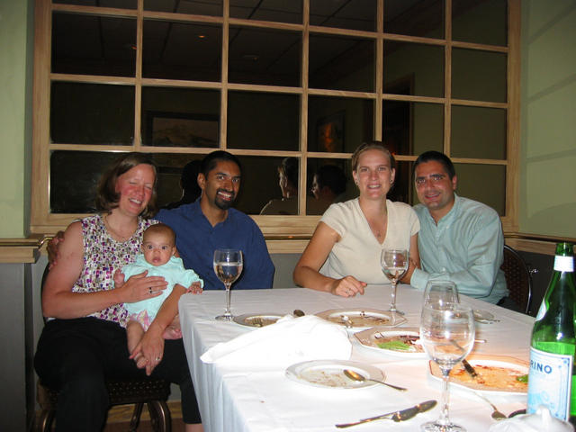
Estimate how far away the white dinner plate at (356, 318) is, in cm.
125.9
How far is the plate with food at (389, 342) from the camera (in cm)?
102.3
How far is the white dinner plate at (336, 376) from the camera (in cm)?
81.1
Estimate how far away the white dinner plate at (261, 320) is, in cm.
124.0
